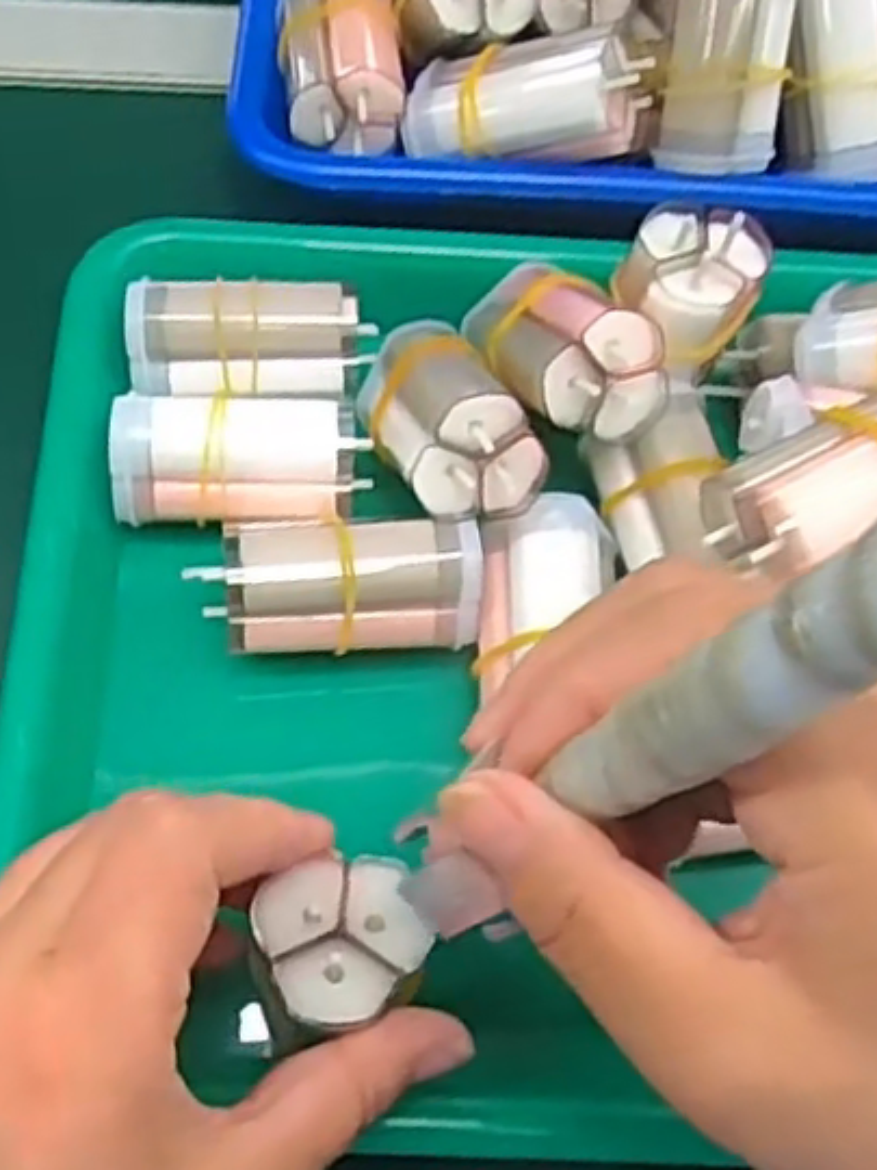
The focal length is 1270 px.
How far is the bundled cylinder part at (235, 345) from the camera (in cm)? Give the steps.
Endpoints: (124, 332), (376, 335)
True size ≈ 7.1 cm
Size in the image = √((376 - 124)² + (335 - 332)²) = 252 px
Depth = focal length · true size / size in the image = 1270 · 7.1 / 252 = 35.8 cm
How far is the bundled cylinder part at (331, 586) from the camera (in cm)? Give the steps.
Endpoints: (183, 578), (482, 569)
True size ≈ 7.8 cm
Size in the image = √((482 - 183)² + (578 - 569)²) = 299 px
Depth = focal length · true size / size in the image = 1270 · 7.8 / 299 = 33.1 cm
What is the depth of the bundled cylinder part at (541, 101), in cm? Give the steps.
Endpoints: (409, 93), (650, 98)
True size ≈ 7.1 cm
Size in the image = √((650 - 409)² + (98 - 93)²) = 241 px
Depth = focal length · true size / size in the image = 1270 · 7.1 / 241 = 37.4 cm
